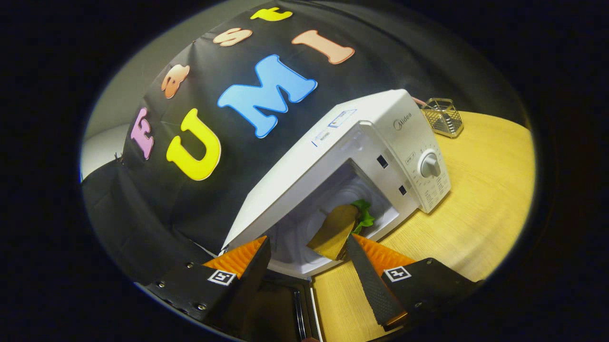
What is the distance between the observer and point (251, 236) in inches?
8.25

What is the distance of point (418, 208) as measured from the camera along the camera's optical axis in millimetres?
238

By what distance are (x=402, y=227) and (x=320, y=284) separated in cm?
24.3

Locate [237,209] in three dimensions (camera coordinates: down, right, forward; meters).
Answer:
(0.179, -0.348, 0.691)

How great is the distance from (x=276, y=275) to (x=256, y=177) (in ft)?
1.576

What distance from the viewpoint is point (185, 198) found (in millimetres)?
648

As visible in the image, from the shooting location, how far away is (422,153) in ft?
0.549

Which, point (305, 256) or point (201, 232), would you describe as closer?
point (305, 256)

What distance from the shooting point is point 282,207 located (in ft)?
0.641

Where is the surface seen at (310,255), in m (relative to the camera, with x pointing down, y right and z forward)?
(0.212, 0.005, 0.325)

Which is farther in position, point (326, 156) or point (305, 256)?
point (305, 256)

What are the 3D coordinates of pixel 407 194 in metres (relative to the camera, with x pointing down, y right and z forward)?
(0.036, 0.173, 0.233)

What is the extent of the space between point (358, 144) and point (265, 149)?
1.610 ft

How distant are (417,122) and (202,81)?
85.4 centimetres

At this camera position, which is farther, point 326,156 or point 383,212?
point 383,212

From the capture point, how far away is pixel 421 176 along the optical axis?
0.182 m

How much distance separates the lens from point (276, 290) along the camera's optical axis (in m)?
0.222

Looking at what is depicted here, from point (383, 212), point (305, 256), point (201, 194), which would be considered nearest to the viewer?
point (383, 212)

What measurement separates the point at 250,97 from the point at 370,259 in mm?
677

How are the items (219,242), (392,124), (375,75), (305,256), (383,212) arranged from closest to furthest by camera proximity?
(392,124)
(383,212)
(305,256)
(375,75)
(219,242)

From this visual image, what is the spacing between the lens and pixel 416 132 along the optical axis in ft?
0.510

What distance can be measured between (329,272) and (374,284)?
0.996ft

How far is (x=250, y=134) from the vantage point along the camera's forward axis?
582mm
